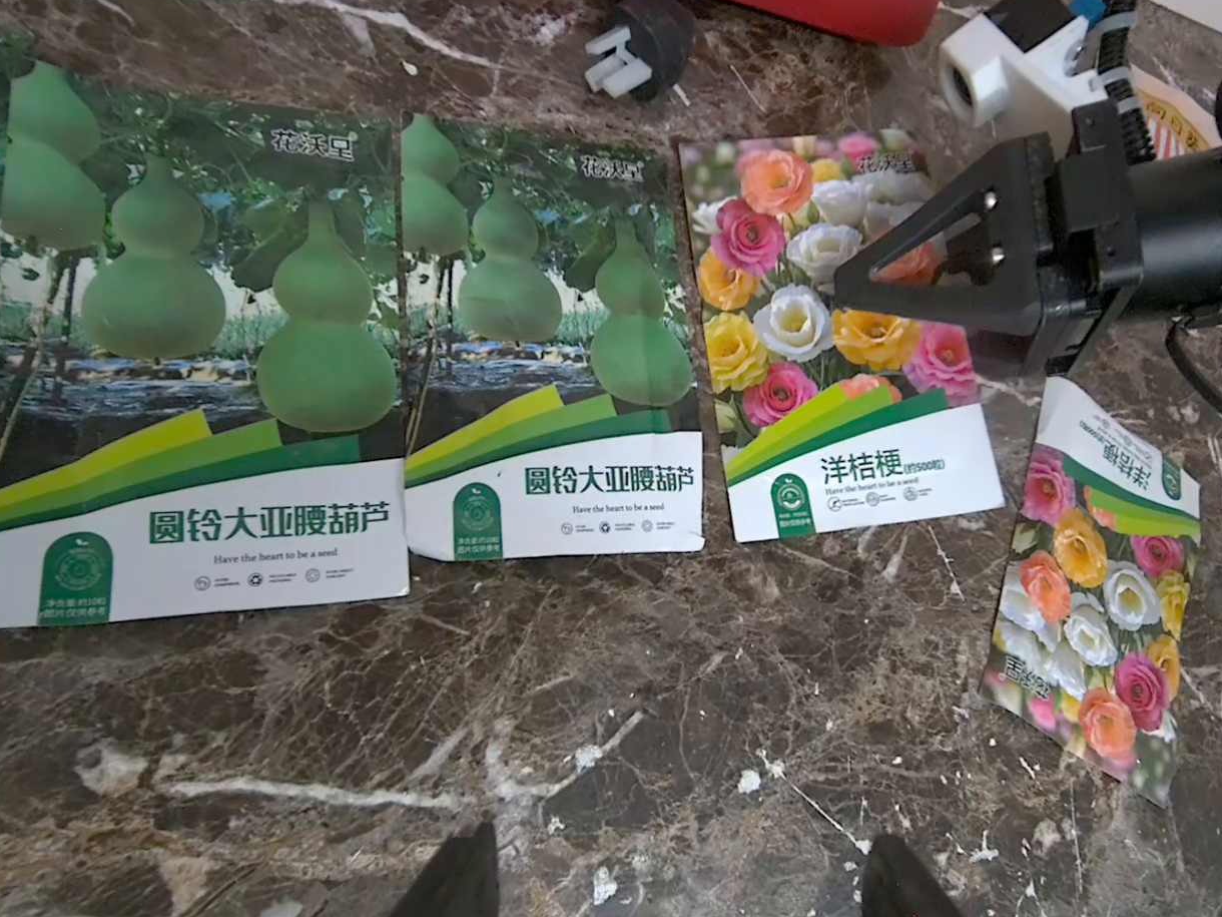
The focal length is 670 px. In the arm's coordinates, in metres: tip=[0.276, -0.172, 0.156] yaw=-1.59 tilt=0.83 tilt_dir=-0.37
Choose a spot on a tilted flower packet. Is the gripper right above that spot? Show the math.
Tilted flower packet: pixel (1092, 601)
Going straight down, the gripper lands at: (517, 782)
Offset right in the picture ≈ 0.274 m
Offset up in the picture ≈ 0.069 m
Picture right, in the arm's axes = (cos(yaw), sin(yaw)) = (cos(-1.59), sin(-1.59)) = (-0.019, -1.000)
Picture up, in the arm's axes = (-sin(yaw), cos(yaw)) = (1.000, -0.019)
Move = offset right × picture right + offset up × picture up = 0.274 × (-0.019, -1.000) + 0.069 × (1.000, -0.019) = (0.064, -0.275) m
Goal = tip + move = (0.276, -0.172) + (0.064, -0.275) = (0.340, -0.447) m
Distance to move = √(0.064² + (-0.275)²) = 0.282 m
Lined up (within 0.02 m)? 0.282 ≥ 0.02, so no
